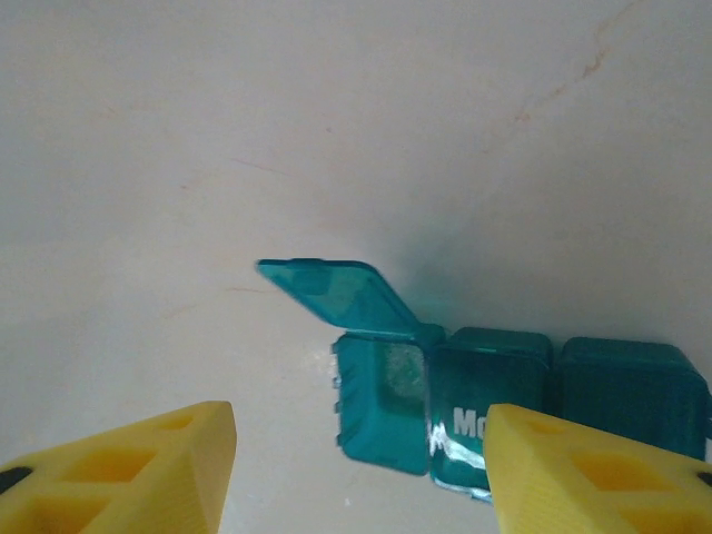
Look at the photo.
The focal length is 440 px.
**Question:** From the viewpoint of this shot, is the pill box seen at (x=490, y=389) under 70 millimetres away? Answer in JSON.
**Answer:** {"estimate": false}

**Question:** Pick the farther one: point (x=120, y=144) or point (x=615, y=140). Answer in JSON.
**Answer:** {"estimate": "point (x=120, y=144)"}

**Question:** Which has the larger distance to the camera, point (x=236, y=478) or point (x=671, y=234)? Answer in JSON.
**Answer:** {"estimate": "point (x=236, y=478)"}

